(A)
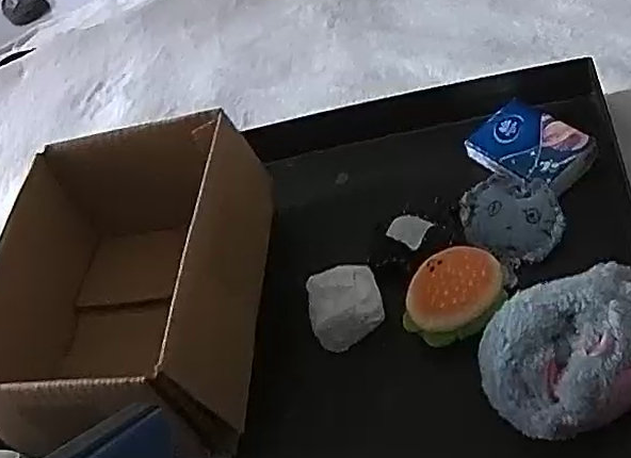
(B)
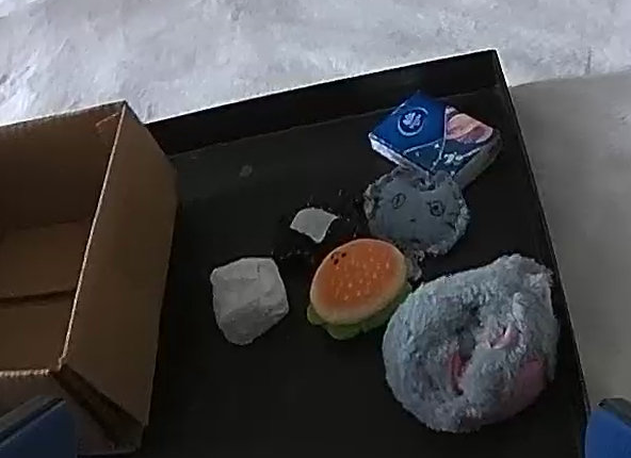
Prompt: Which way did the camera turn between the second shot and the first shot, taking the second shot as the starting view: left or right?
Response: Left.

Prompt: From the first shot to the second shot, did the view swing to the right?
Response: Yes.

